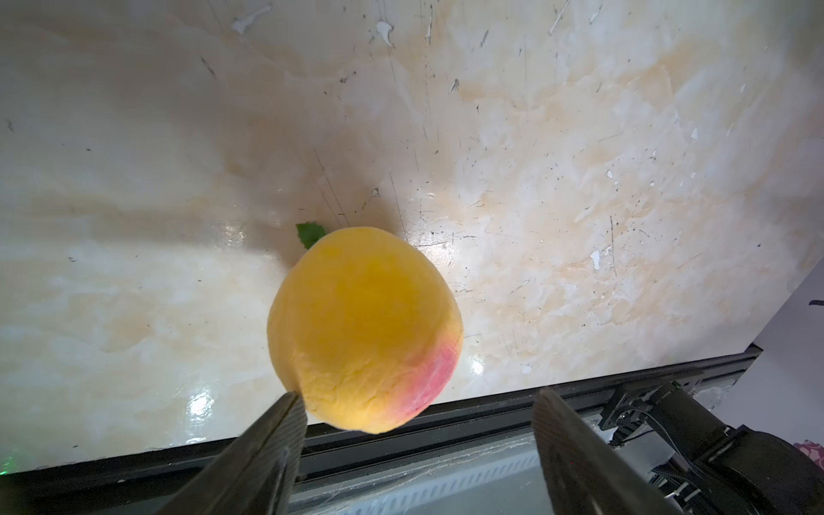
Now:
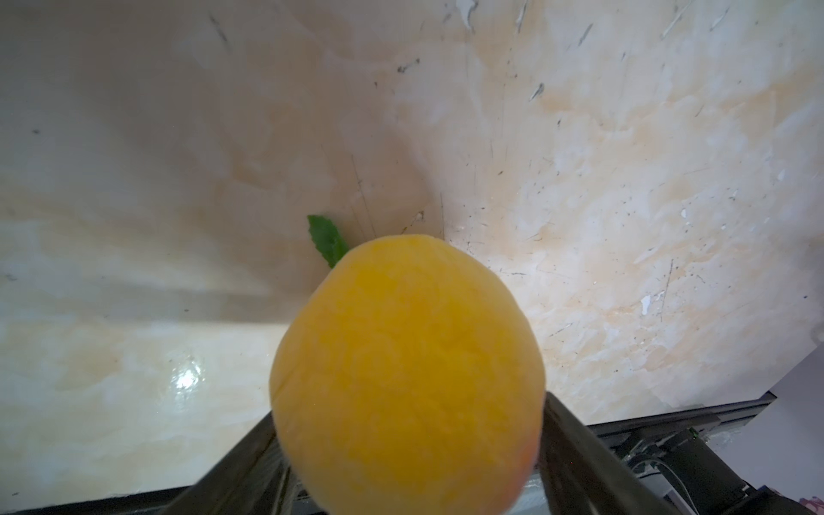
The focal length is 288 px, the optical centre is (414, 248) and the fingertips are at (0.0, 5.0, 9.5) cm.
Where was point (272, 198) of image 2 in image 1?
[257, 185]
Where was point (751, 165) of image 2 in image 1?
[662, 128]
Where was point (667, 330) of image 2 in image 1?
[624, 283]
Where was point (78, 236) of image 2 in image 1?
[118, 225]
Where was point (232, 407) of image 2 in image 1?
[242, 365]
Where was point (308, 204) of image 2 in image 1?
[285, 187]
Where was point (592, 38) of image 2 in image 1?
[491, 41]
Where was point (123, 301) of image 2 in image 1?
[152, 275]
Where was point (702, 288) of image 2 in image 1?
[648, 241]
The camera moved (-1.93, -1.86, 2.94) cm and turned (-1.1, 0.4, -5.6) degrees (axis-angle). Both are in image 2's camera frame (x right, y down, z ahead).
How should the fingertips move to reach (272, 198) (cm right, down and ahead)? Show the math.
Same point in image 1: (257, 185)
Lens distortion: small
Corrected for the turn = (257, 185) rotated by (1.1, -0.4, 5.6) degrees = (261, 164)
Parallax in y = 164 - 198 = -34 px
Pixels from centre = 164 - 248 = -84 px
Depth = (focal length * move down - pixels from centre * move ahead) / parallax = (288 * (-1.86) - (-84) * 2.94) / (-34) = (-535.68 - (-246.96)) / (-34) = -288.72 / (-34) = 8.5 cm
Right of the camera = (x - centre x) * depth / focal length = (272 - 414) * 8.5 / 288 = -4.2 cm
Down from the camera = (y - centre y) * depth / focal length = (198 - 248) * 8.5 / 288 = -1.5 cm
Offset = (right, down, depth) - fingertips = (-4.2, -1.5, 8.5) - (0.0, 5.0, 9.5) = (-4.2, -6.5, -1.0) cm
Between the fingers? no
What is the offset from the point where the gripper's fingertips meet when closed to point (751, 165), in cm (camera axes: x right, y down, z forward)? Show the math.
Same point in image 1: (662, 128)
Lens distortion: small
Corrected for the turn = (662, 128) rotated by (1.1, -0.4, 5.6) degrees = (671, 147)
Parallax in x = 671 - 751 = -80 px
Pixels from centre = 671 - 414 = 257 px
Depth = (focal length * move right - pixels from centre * move ahead) / parallax = (288 * (-1.93) - 257 * 2.94) / (-80) = (-555.84 - 755.58) / (-80) = -1311.42 / (-80) = 16.4 cm
Right of the camera ~ 19.3 cm
Down from the camera ~ -4.4 cm
Offset = (right, down, depth) - fingertips = (19.3, -4.4, 16.4) - (0.0, 5.0, 9.5) = (19.3, -9.4, 6.9) cm
Between the fingers? no
